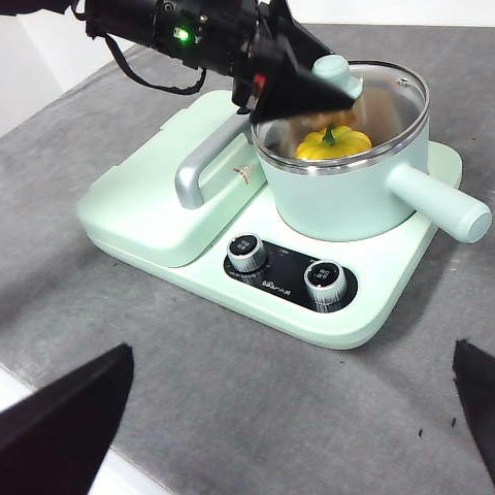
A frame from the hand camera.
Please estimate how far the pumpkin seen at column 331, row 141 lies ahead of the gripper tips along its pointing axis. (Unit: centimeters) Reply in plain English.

Roughly 34.2 cm ahead of the tips.

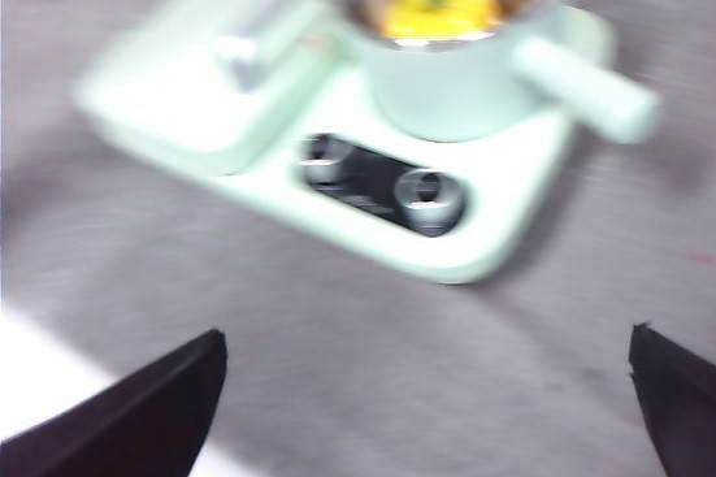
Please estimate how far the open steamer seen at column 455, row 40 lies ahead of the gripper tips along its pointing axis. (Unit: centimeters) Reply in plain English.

Roughly 24.3 cm ahead of the tips.

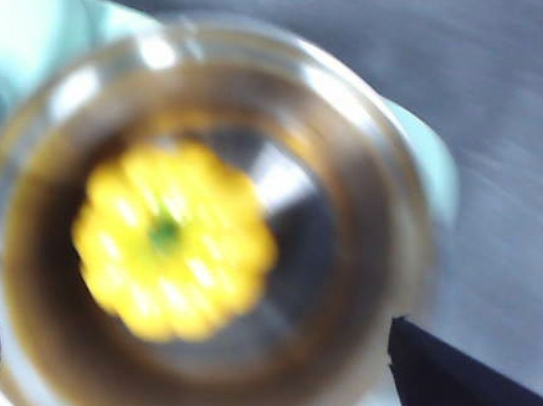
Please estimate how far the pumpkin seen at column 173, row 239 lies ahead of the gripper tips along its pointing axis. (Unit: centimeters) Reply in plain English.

Roughly 8.8 cm ahead of the tips.

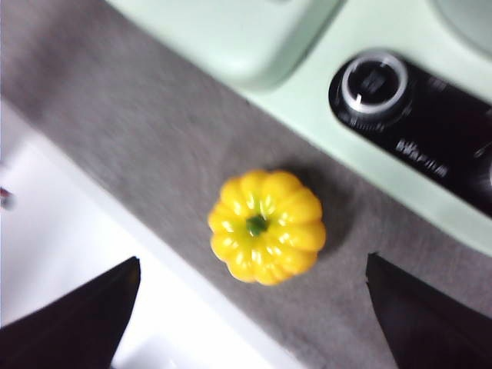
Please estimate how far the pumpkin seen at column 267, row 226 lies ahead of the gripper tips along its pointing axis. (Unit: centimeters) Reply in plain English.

Roughly 9.5 cm ahead of the tips.

